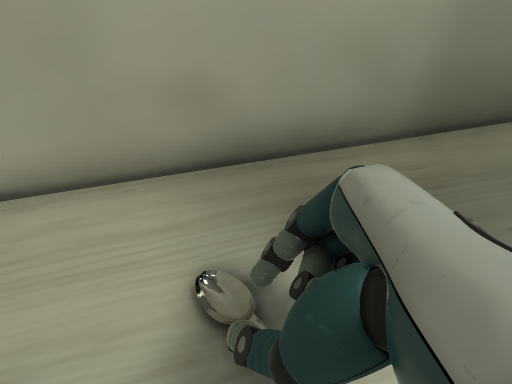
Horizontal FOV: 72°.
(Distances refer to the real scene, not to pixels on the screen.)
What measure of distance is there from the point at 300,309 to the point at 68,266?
20.3 cm

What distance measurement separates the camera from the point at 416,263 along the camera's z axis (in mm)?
84

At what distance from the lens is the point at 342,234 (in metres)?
0.122

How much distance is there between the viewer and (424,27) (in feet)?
0.940

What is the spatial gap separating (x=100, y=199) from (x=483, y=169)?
33.8 cm

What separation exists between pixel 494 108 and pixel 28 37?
42.1 cm

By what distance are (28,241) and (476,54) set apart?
0.405m

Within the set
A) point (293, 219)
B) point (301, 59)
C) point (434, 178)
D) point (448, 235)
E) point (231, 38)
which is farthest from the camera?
point (434, 178)

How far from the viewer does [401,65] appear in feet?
1.005

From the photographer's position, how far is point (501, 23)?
0.987 feet

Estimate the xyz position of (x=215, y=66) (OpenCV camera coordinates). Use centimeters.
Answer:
(-3.1, -9.5, 26.8)

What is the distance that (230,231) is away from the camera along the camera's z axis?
0.885 ft

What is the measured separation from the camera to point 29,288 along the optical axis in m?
0.236

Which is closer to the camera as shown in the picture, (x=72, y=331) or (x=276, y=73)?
(x=72, y=331)

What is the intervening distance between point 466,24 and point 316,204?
9.76 inches

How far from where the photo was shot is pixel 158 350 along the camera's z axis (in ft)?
0.678

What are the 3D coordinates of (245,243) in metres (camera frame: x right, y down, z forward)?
(-0.008, 0.038, 0.262)

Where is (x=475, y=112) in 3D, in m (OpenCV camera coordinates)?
(0.228, -0.083, 0.367)

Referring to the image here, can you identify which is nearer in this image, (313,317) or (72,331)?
(313,317)

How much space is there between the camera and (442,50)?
0.306 metres

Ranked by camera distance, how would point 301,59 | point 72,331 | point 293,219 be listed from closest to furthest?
point 293,219
point 72,331
point 301,59

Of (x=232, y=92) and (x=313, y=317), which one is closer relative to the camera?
(x=313, y=317)

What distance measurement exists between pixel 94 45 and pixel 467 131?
350 millimetres
